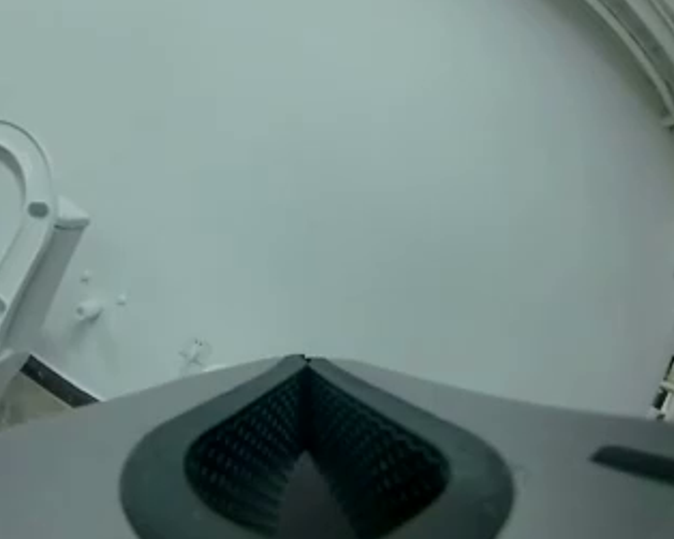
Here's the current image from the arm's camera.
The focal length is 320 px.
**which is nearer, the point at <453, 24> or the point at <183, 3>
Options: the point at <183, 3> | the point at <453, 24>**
the point at <183, 3>

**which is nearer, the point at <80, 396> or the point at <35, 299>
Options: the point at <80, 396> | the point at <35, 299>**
the point at <35, 299>

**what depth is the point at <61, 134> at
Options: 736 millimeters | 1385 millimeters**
736 millimeters

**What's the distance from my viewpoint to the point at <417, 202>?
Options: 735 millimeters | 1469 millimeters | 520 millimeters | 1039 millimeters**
1039 millimeters

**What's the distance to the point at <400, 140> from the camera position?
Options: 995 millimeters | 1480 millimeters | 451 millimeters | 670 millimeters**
995 millimeters

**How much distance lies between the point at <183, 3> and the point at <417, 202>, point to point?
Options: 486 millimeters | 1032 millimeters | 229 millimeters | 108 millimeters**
1032 millimeters

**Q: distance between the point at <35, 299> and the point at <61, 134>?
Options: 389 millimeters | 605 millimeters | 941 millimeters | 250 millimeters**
605 millimeters

